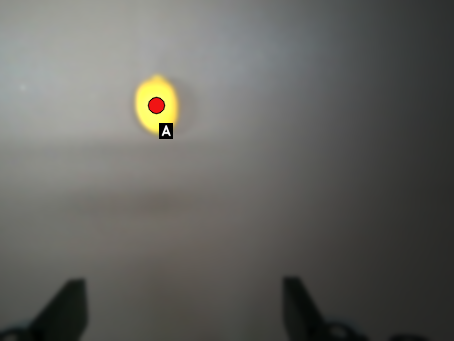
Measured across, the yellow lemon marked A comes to 6.6 cm.
